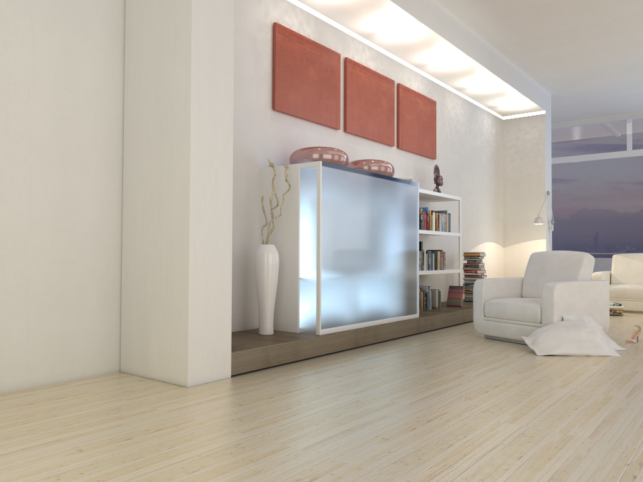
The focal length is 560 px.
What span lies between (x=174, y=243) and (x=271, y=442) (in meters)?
1.54

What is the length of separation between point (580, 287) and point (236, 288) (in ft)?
9.96

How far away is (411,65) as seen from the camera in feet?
23.3

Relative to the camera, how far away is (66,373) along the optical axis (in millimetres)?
3507

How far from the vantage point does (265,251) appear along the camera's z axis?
4411 mm

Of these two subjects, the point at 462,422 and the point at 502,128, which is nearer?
the point at 462,422

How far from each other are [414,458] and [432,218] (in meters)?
4.68

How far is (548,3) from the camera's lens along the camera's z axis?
6119mm

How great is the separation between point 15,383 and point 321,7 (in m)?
4.23

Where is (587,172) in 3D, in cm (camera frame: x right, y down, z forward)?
(755, -195, 1581)

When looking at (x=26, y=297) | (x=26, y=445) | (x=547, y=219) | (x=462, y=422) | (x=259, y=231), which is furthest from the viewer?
(x=547, y=219)

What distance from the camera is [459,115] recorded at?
8.27 metres

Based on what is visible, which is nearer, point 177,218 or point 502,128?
point 177,218

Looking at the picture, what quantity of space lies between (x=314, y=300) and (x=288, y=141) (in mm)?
1598

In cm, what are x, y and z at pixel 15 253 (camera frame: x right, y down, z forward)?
(-180, 8, 327)

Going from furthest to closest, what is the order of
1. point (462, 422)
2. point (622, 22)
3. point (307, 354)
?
point (622, 22), point (307, 354), point (462, 422)

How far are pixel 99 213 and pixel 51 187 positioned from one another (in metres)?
0.35

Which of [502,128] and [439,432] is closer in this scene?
[439,432]

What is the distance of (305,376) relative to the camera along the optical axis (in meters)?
3.69

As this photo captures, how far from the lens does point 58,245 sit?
3473mm

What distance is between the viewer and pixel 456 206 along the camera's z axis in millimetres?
8125

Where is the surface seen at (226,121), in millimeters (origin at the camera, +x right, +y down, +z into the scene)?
(-616, -780, 3630)

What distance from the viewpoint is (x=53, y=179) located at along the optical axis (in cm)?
345
